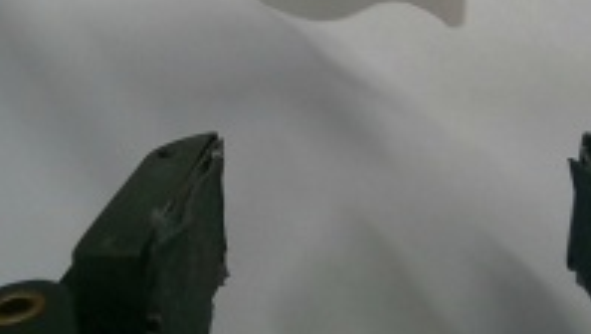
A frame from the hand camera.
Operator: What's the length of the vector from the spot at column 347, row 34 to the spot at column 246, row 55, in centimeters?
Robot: 2.5 cm.
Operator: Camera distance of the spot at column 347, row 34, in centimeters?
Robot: 15.9 cm.
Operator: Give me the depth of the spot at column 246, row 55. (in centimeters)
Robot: 15.9 cm.
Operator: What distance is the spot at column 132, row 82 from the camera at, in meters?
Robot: 0.158 m.
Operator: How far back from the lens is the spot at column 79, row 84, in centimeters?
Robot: 15.9 cm.
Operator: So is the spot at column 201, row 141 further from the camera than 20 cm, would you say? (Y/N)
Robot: N.
